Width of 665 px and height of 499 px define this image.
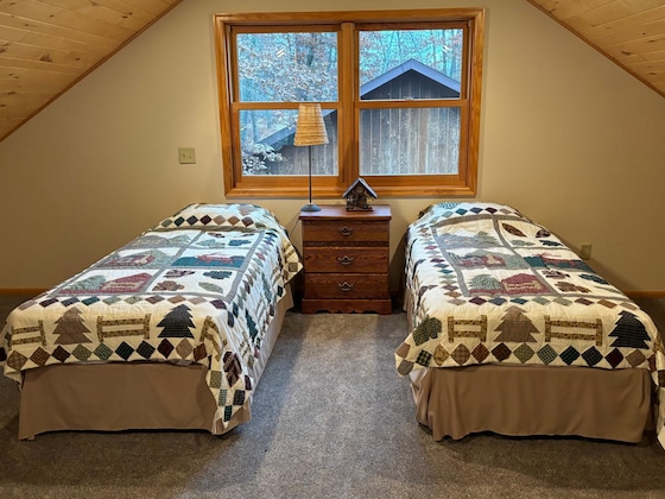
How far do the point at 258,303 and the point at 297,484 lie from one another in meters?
0.89

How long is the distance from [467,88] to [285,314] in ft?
5.72

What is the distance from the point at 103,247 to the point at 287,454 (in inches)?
88.6

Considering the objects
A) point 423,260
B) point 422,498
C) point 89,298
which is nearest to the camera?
point 422,498

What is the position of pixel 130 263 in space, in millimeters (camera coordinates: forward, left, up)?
(2645, 943, -63)

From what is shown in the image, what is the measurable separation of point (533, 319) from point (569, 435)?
486 millimetres

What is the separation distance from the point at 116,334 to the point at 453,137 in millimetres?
2320

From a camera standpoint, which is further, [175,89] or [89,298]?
[175,89]

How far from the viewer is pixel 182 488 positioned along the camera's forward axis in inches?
75.5

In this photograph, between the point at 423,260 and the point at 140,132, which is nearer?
the point at 423,260

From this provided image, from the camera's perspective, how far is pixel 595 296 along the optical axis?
2.17m

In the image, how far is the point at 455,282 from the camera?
237cm

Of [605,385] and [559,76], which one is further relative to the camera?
[559,76]

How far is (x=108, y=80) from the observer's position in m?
3.40

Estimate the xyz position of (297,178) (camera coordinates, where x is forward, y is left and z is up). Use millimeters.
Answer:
(3603, 223, 453)

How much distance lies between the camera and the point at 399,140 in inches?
138

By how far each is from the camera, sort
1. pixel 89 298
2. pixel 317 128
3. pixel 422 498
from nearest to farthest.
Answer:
pixel 422 498 → pixel 89 298 → pixel 317 128

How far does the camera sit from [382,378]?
2614 mm

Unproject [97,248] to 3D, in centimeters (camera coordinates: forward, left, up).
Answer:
(374, 154, 0)

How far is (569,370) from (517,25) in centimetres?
208

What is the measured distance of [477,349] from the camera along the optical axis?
205 cm

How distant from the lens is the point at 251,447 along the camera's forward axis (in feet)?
6.99

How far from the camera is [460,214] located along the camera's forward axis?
3.20 m
